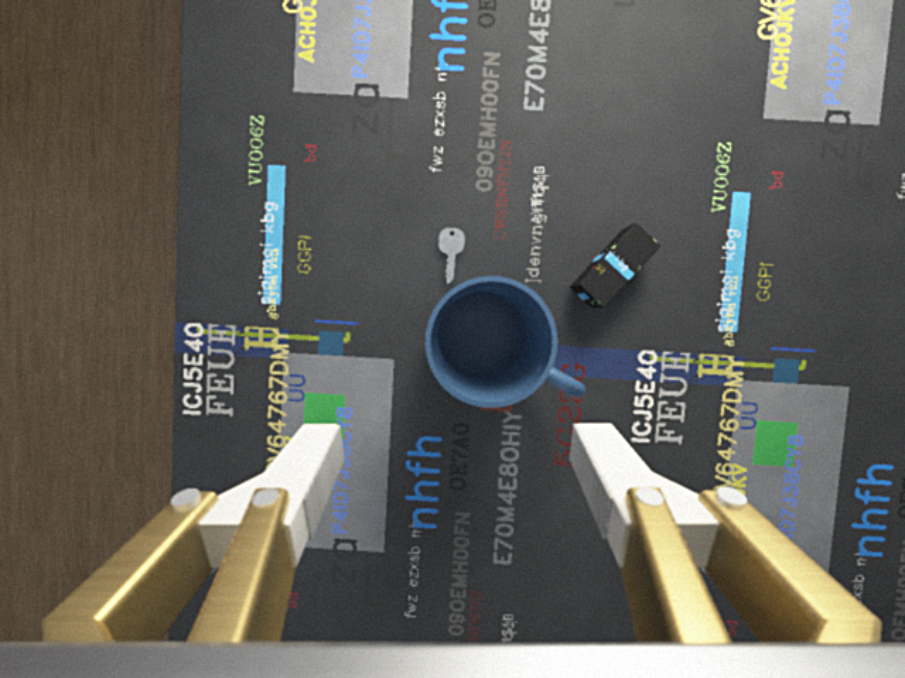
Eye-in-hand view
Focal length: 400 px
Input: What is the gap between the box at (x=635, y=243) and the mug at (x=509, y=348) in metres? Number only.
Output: 0.042
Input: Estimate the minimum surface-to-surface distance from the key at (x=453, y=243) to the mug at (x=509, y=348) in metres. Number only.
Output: 0.011
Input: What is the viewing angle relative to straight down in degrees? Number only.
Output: 3
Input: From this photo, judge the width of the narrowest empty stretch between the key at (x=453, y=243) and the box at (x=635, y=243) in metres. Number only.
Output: 0.090
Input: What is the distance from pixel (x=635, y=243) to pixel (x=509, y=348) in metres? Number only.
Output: 0.120
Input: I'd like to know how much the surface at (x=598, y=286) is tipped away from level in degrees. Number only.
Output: 0
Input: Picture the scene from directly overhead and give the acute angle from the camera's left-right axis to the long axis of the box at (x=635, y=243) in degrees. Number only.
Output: 48
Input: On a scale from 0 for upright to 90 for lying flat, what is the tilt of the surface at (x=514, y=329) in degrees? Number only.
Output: 90
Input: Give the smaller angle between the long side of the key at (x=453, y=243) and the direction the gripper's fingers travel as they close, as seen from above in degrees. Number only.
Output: 85
